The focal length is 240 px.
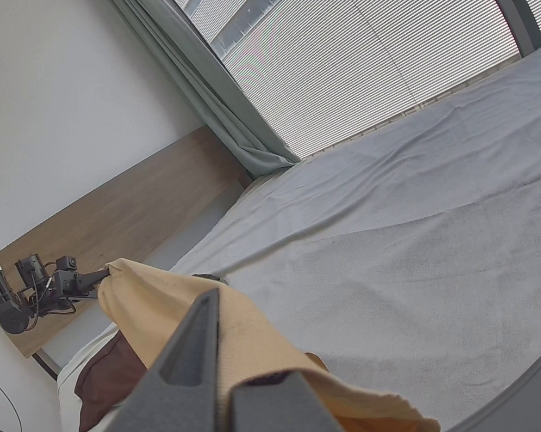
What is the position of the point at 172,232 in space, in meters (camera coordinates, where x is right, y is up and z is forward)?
(-0.469, -0.092, 1.111)

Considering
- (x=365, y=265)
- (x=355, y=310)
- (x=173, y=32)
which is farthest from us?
(x=173, y=32)

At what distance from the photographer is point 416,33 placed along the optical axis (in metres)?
0.775

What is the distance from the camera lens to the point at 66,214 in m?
0.775

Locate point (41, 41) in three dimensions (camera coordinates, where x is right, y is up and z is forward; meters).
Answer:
(-1.248, 0.928, 0.697)

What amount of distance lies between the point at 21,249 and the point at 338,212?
1.134 metres

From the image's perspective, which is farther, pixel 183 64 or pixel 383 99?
pixel 183 64

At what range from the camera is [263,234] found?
804 mm

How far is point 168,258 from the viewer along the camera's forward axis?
1086 millimetres

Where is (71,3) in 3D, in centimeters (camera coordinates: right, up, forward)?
(-126.0, 135.7, 80.4)

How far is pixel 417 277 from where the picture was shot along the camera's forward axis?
356mm

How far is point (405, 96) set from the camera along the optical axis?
37.93 inches

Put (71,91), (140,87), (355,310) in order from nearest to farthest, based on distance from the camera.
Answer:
(355,310) < (71,91) < (140,87)

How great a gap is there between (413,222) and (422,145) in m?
0.337

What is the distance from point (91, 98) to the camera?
0.923 meters

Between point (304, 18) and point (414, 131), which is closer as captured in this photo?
point (414, 131)

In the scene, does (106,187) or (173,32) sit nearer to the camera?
(106,187)

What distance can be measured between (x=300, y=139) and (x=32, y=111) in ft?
4.660

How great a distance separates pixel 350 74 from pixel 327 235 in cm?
83.6

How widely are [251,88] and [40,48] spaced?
1.264 m

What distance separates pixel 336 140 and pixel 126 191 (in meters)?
1.088

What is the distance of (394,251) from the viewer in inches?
16.94

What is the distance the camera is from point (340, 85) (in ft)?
3.428
